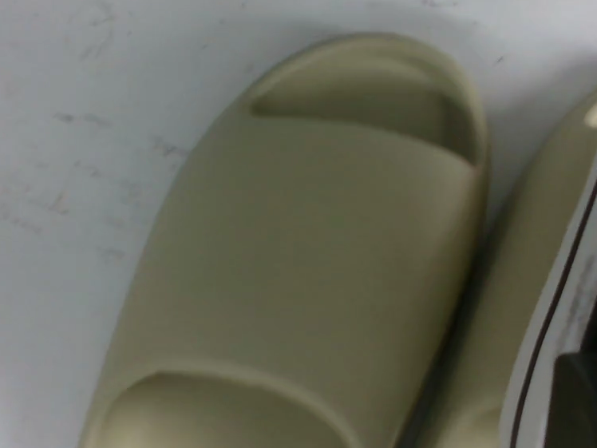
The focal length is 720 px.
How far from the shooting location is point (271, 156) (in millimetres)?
218

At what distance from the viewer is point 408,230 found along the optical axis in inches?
7.99

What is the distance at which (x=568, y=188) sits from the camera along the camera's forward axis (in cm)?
20.8

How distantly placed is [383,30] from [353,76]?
0.099 feet

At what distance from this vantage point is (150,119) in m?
0.279

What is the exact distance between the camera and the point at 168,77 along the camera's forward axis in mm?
280

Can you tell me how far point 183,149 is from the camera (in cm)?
27.6

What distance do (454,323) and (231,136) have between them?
0.090 meters

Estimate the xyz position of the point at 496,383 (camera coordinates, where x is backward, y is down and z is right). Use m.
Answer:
(-0.194, 0.043, 0.053)

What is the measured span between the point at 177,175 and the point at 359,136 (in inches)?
2.66

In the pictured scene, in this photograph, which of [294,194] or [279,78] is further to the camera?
[279,78]

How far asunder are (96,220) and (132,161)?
1.03 inches

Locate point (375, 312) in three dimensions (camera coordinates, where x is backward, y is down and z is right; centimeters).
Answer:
(-19.2, 2.4, 2.1)

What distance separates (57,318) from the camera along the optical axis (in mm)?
275

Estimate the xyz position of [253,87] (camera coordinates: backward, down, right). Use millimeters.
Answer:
(-247, -47, -15)

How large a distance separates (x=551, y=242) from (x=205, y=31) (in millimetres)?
155

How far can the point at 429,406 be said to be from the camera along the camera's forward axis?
215 mm

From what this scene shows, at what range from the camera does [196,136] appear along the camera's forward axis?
275 millimetres

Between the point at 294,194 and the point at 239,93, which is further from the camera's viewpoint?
the point at 239,93

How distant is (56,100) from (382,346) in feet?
0.563

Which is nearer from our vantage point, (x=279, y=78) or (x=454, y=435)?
(x=454, y=435)
